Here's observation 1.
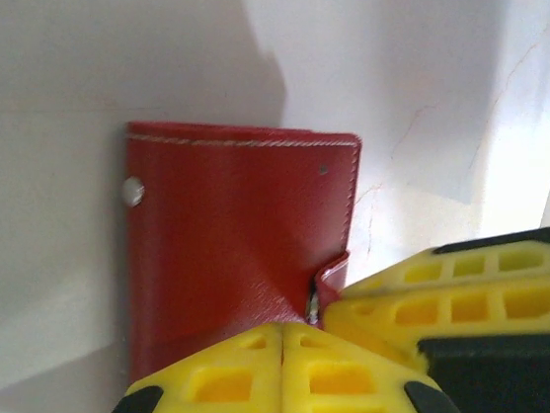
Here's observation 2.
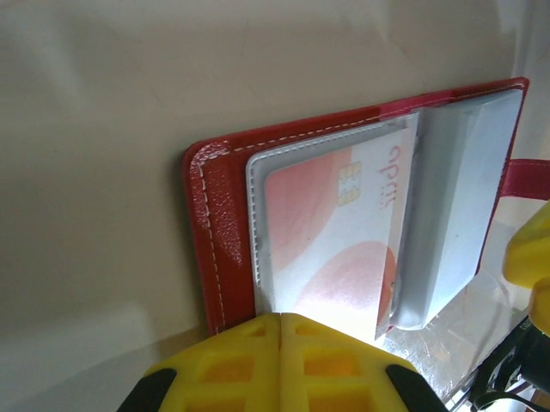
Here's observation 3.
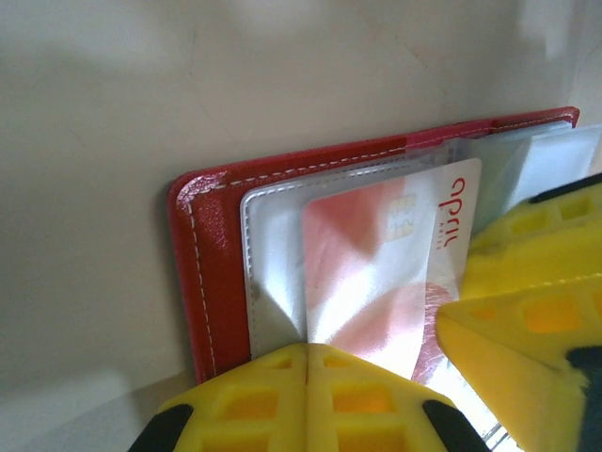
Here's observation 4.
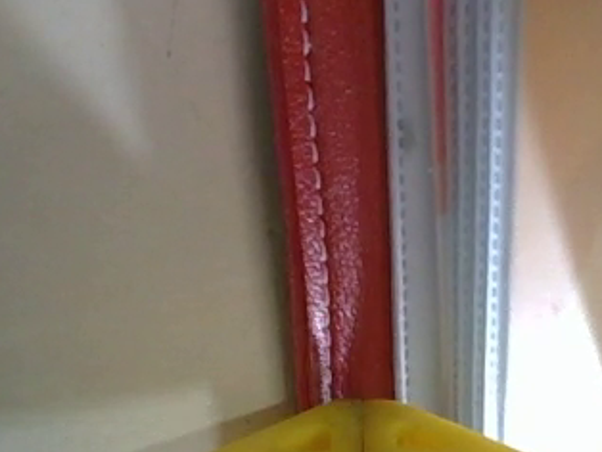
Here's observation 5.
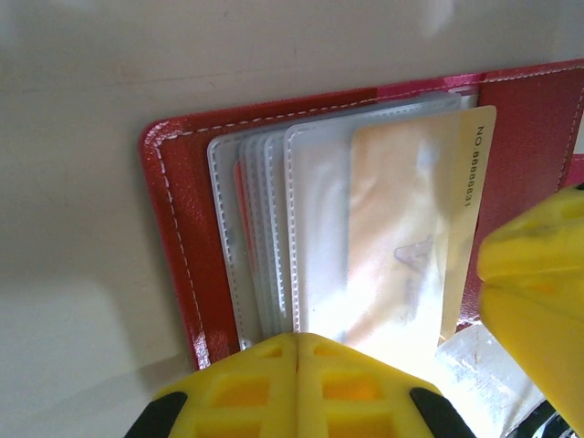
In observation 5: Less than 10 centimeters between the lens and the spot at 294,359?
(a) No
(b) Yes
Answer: b
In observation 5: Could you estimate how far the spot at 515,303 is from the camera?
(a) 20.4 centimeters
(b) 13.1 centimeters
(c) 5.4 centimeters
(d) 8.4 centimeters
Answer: d
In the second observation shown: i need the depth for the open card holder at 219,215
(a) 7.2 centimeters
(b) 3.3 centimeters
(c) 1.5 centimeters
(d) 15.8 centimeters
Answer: a
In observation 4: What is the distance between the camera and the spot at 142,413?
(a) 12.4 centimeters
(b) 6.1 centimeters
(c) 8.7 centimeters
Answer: c
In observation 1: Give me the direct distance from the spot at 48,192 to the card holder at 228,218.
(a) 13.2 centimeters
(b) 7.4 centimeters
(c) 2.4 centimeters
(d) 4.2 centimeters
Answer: d
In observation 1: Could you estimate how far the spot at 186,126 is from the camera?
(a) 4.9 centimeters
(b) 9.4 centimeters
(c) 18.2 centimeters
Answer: b
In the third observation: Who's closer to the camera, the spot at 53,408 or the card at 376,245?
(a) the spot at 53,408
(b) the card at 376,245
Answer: a
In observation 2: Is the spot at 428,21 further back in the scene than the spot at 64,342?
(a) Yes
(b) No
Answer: a
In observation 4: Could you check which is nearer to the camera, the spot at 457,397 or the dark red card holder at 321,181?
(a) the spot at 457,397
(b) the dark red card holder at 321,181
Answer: b
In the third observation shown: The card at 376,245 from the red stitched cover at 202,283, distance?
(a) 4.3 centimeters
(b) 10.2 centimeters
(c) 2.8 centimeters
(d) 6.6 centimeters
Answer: a
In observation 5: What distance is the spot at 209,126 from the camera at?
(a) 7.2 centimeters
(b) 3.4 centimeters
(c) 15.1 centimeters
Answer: a
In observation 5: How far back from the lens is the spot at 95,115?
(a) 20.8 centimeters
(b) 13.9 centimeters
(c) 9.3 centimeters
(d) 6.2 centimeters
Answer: d
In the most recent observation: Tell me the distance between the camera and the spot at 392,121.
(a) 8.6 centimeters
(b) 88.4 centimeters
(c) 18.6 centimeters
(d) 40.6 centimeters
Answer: a
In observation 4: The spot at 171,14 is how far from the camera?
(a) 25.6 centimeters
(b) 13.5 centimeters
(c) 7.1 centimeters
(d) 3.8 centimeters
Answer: c
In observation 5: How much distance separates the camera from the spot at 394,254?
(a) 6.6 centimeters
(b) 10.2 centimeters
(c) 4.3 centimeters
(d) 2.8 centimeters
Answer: b
